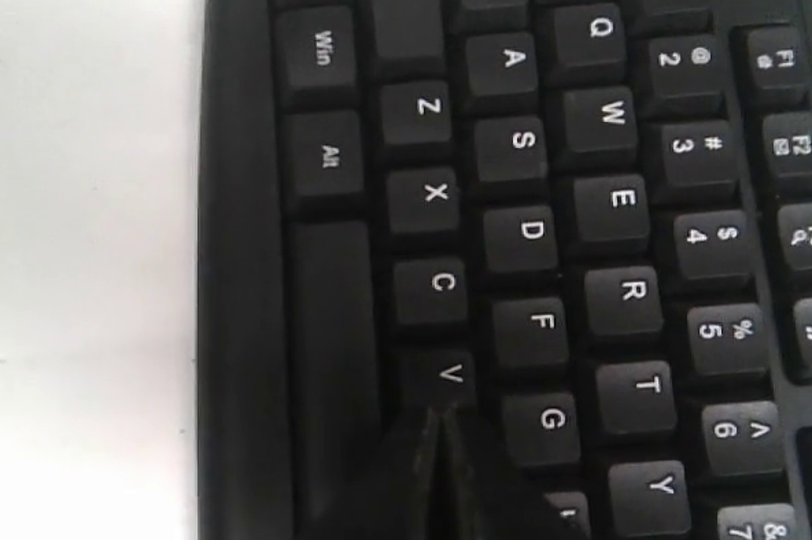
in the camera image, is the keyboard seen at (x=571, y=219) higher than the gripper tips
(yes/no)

Yes.

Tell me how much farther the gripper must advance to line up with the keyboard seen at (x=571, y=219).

3.5 centimeters.

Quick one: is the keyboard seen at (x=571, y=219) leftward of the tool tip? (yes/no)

No.

